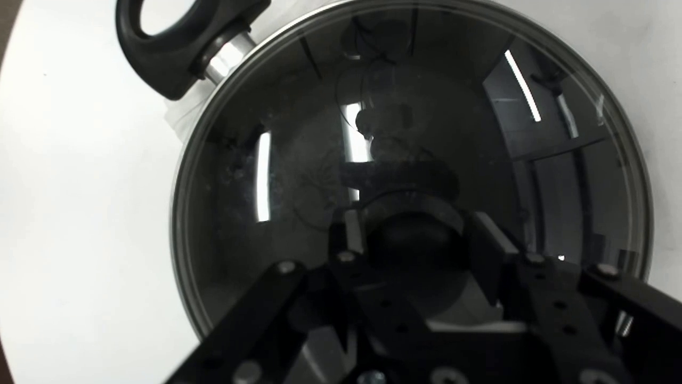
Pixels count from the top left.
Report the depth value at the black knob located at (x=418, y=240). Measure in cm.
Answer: 15.7 centimetres.
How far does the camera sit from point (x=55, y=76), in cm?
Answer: 31.5 centimetres.
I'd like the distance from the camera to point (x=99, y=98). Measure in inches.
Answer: 12.4 inches.
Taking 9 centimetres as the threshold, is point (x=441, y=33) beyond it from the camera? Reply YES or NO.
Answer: YES.
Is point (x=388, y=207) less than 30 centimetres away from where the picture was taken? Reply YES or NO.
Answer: YES.
